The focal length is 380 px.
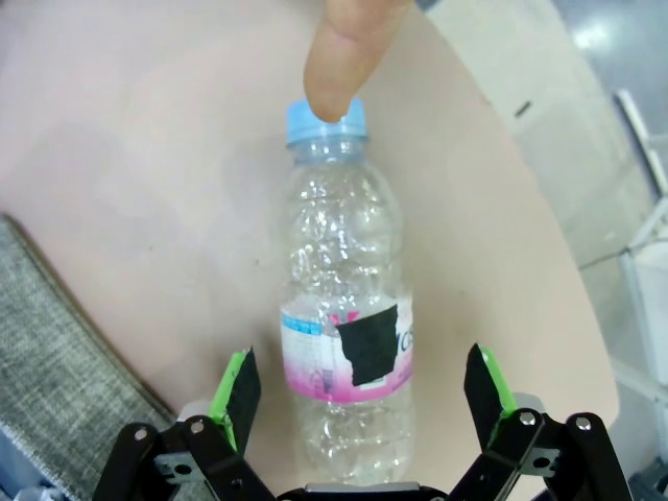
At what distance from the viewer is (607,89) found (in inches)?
43.10

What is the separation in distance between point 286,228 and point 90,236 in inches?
4.11

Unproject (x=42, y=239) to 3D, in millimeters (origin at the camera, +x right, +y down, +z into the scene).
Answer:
(-153, -10, 161)

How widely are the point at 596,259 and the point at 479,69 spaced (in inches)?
31.18

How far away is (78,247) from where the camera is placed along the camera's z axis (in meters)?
0.17

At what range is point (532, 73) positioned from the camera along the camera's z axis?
1.05 m

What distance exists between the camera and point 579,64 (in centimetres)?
106.7

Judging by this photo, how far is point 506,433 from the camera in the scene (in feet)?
0.29

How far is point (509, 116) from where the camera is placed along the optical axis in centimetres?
106.8

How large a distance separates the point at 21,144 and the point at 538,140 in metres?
1.30

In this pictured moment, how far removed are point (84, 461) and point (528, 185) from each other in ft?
0.81

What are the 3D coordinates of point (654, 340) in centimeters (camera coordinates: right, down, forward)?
(144.6, 37.1, 125.6)

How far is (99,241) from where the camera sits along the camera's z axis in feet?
0.55

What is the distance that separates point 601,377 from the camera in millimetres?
217

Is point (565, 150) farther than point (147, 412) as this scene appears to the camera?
Yes

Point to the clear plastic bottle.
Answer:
(336, 283)

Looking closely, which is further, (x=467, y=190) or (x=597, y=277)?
(x=597, y=277)

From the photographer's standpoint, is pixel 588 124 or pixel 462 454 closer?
pixel 462 454
